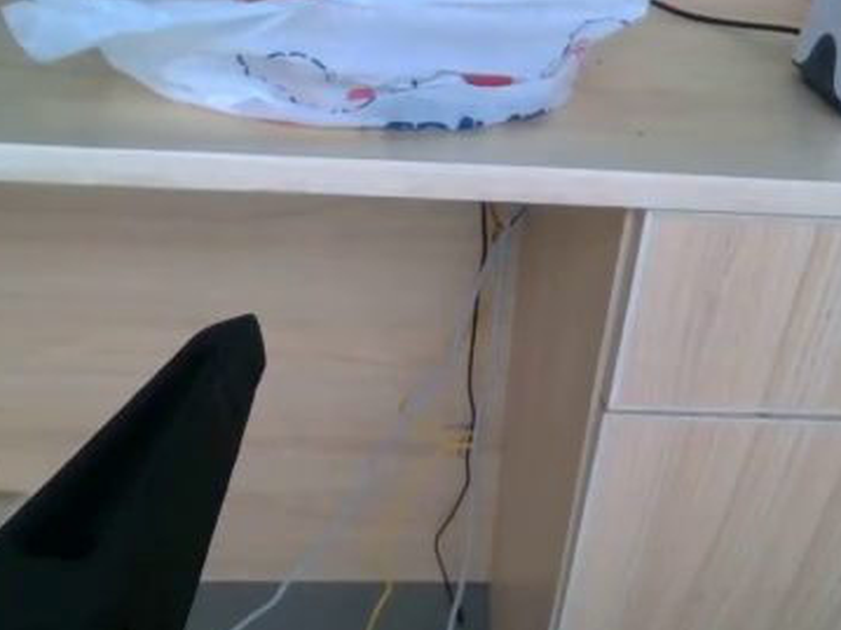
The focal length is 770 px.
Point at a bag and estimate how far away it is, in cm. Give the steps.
Position in the image: (441, 48)
Endpoints: (12, 31), (614, 31)
Apparent size = 614 − 12 = 602 px
True size ≈ 29.0 cm
Depth = focal length × true size ÷ apparent size = 770 × 29.0 ÷ 602 = 37.1 cm
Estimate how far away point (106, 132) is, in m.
0.357
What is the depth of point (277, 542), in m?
1.222
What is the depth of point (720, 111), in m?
0.447
